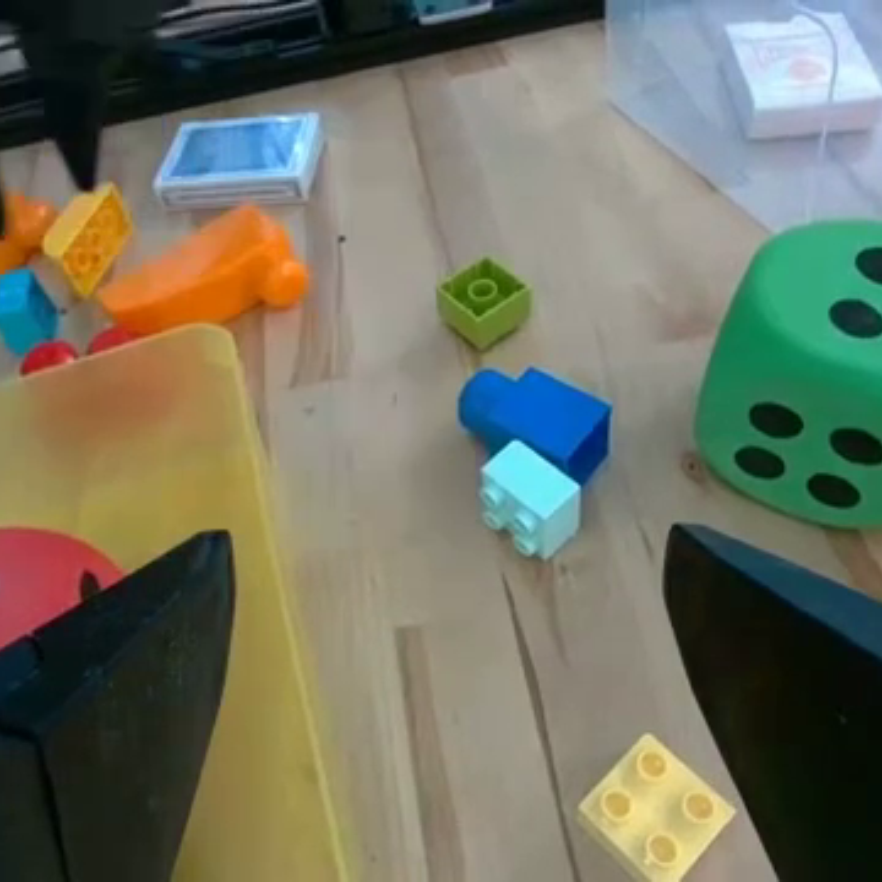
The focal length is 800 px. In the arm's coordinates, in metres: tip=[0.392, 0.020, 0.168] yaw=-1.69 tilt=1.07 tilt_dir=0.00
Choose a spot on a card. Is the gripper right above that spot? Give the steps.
Card: pixel (241, 155)
Where the gripper would land: (546, 862)
Error right in the image ~ -0.136 m
Error up in the image ~ 0.381 m
Image right, in the arm's axes = (cos(yaw), sin(yaw)) = (cos(-1.69), sin(-1.69)) = (-0.119, -0.993)
Image up, in the arm's axes = (-sin(yaw), cos(yaw)) = (0.993, -0.119)
Move = error right * image right + error up * image up = -0.136 * (-0.119, -0.993) + 0.381 * (0.993, -0.119) = (0.395, 0.090) m
Goal = tip + move = (0.392, 0.020) + (0.395, 0.090) = (0.787, 0.110) m
Distance to move = sqrt(0.395**2 + 0.090**2) = 0.405 m
Lined up (within 0.02 m)? 0.405 >= 0.02, so no
